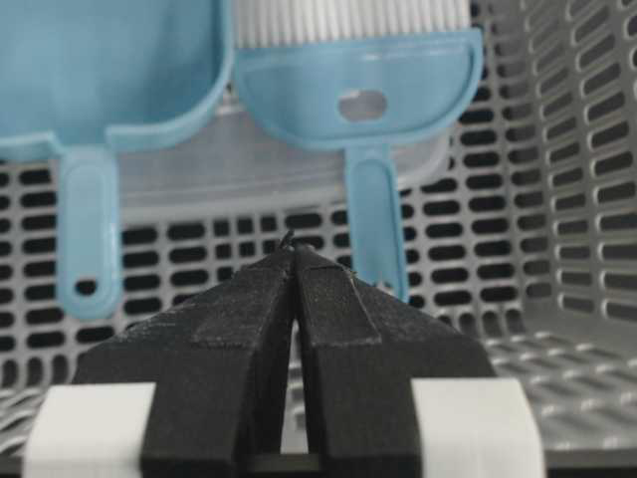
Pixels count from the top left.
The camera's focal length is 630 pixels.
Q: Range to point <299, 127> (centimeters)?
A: About 30.9 centimeters
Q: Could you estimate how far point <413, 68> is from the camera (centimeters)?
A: About 31.6 centimeters
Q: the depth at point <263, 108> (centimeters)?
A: About 31.0 centimeters
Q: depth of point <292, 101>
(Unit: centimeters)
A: About 31.2 centimeters
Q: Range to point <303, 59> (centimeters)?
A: About 31.6 centimeters
